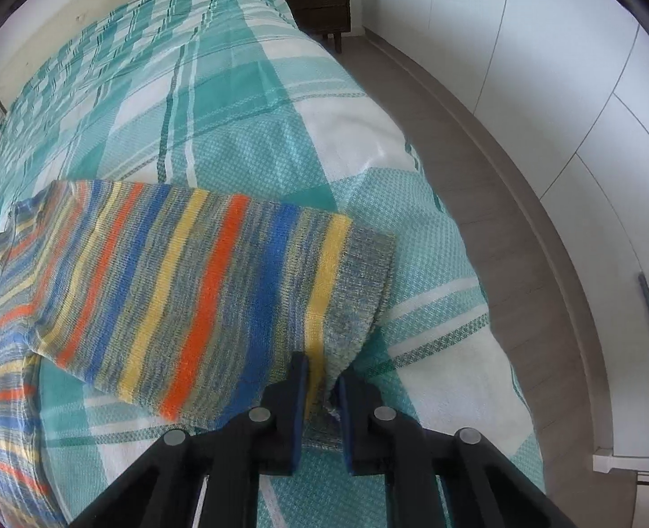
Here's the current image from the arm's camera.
**Let me know the depth of the point at column 319, row 55. Report lengths in cm. Round it.**
21

**Looking at this photo, what's the depth of the point at column 157, row 155? Report lengths in cm. Round it.**
16

**how far away is the point at column 157, row 155 from the point at column 186, row 363
Report lengths in cm. Round it.**
14

**Let me know how far beyond the point at column 291, row 67 the point at column 500, row 175 sits along the viewing direction. Report lengths in cm. Round it.**
55

**Which lies at a shorter distance from the camera: the point at column 186, row 363 or the point at column 234, row 159?**
point at column 186, row 363

**For this image, determine the depth of the point at column 369, row 515. Report lengths in cm. Round it.**
8

